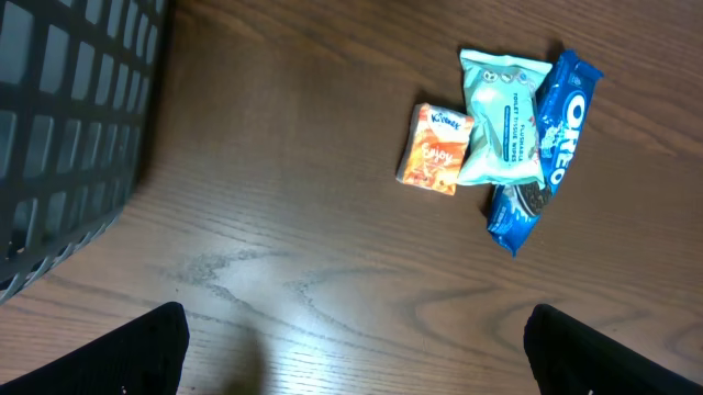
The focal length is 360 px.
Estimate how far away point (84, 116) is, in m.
0.174
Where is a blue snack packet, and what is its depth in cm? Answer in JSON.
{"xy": [521, 201], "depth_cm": 33.3}
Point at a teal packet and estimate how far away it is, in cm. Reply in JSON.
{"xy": [503, 78], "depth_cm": 31.0}
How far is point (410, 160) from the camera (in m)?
0.311
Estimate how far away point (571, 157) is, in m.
0.337
